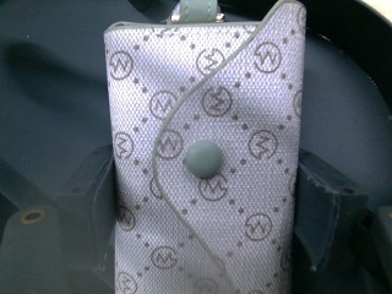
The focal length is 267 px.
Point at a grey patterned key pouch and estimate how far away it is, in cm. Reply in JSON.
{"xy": [208, 152], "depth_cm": 7.5}
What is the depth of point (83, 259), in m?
0.071
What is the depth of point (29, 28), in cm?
17.4
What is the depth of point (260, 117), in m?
0.074
